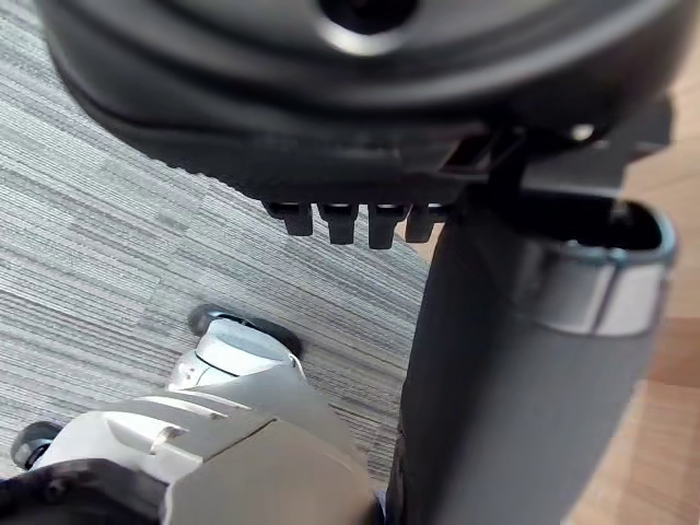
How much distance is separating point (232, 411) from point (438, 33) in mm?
140

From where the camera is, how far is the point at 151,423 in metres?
0.11

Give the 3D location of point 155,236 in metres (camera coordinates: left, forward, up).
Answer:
(0.343, 0.539, 0.070)

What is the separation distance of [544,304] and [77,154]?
681 mm

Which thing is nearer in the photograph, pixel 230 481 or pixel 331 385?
pixel 230 481

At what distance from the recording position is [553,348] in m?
0.04

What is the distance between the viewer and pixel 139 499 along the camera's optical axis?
0.08 m

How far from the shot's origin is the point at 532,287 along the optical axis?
0.04m

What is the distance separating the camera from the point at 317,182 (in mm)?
62

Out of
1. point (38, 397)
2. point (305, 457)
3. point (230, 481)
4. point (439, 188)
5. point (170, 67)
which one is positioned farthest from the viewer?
point (38, 397)

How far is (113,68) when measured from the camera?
3.8 cm

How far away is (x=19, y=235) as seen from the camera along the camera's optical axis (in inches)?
18.64

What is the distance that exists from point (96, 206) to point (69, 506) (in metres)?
0.58

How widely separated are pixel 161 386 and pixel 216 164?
2.011 feet

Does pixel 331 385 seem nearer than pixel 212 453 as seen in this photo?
No

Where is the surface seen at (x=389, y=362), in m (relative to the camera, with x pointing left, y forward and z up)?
(-0.054, 0.693, -0.177)

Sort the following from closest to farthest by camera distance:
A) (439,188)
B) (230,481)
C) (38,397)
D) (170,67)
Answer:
(170,67), (439,188), (230,481), (38,397)

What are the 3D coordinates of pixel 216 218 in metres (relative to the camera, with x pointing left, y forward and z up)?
(0.259, 0.571, 0.106)

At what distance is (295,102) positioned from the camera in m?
0.04

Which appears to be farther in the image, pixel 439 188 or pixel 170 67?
pixel 439 188

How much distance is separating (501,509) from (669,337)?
20.32 inches

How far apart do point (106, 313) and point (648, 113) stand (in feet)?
2.13

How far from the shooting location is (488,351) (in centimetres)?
4.8
